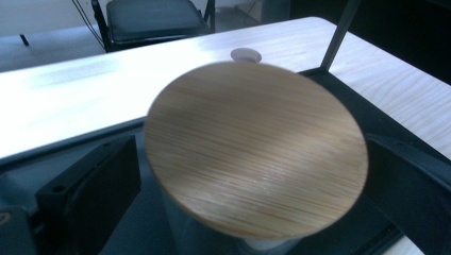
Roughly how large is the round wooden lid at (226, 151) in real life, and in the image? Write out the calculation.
True size: about 6.3 cm
Endpoints: (146, 151), (366, 151)
Size in pixels = 366 - 146 = 220 px
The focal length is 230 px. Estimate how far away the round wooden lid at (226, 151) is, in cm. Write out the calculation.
Distance from the camera = focal length * true size / size in pixels = 230 * 6.3 / 220 = 6.6 cm
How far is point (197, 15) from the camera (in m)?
1.015
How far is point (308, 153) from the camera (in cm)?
6.6
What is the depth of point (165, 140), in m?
0.064
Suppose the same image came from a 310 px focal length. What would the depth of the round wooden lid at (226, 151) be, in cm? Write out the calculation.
Distance from the camera = focal length * true size / size in pixels = 310 * 6.3 / 220 = 8.9 cm
